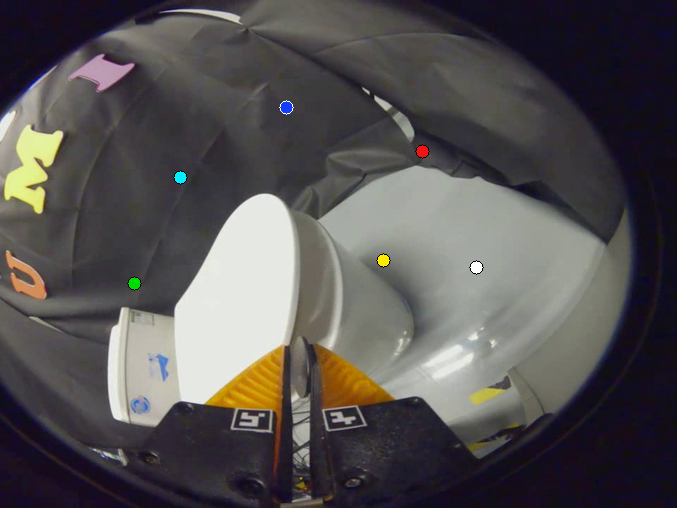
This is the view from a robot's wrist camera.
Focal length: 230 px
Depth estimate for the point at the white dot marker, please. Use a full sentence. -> The point at the white dot marker is at a depth of 0.497 m.
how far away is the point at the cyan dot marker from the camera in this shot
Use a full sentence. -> The distance between the lens and the point at the cyan dot marker is 0.658 m.
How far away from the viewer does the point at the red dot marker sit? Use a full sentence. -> The point at the red dot marker sits 0.683 m from the camera.
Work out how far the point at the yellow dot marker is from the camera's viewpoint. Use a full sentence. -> From the lens, the point at the yellow dot marker is about 0.697 m away.
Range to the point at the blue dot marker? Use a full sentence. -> The point at the blue dot marker appears at a camera distance of 0.645 m.
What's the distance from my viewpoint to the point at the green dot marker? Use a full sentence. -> In this image, the depth of the point at the green dot marker is roughly 0.757 m.
